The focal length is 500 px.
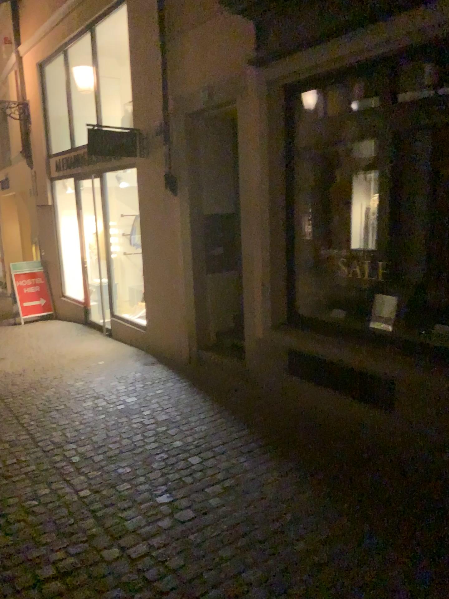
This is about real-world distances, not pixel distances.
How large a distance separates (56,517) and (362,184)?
3.26m

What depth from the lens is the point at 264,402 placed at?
4395mm

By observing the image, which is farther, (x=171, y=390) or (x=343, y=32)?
(x=171, y=390)

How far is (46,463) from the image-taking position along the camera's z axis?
353cm

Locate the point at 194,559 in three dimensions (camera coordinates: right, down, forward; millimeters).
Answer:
(-142, 1287, 2406)

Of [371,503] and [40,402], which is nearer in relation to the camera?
[371,503]

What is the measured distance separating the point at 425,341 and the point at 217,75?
2.97m

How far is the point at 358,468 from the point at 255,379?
185 cm

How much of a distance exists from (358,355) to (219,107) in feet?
8.71

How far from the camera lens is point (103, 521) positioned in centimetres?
276

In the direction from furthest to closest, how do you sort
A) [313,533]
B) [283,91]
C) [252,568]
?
1. [283,91]
2. [313,533]
3. [252,568]

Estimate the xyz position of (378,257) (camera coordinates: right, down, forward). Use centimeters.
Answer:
(130, -30, 416)

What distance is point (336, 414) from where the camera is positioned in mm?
3938

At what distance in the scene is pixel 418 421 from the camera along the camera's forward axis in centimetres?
337

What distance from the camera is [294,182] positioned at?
456 cm

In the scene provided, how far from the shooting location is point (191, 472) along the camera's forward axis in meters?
3.24

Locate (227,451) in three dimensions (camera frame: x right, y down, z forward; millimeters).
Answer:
(24, 1119, 3510)

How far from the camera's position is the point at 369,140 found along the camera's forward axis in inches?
148

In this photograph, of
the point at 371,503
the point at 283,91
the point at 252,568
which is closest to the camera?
the point at 252,568

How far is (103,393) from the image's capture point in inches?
194

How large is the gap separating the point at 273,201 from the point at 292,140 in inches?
22.0

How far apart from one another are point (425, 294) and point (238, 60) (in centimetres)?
256

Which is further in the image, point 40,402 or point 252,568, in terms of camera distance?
point 40,402
